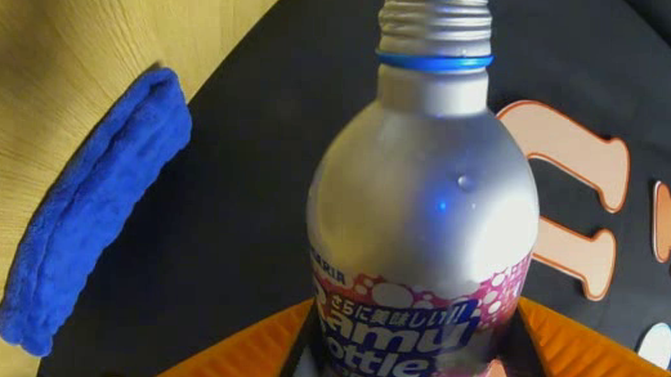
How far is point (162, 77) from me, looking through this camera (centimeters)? About 34.9 centimeters.
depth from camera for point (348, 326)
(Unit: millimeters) About 111 millimeters.
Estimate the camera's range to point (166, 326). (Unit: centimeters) About 43.2 centimeters.
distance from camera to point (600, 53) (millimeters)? About 608 millimeters.
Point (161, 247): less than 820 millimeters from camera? Yes.
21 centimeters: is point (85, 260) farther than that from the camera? Yes.
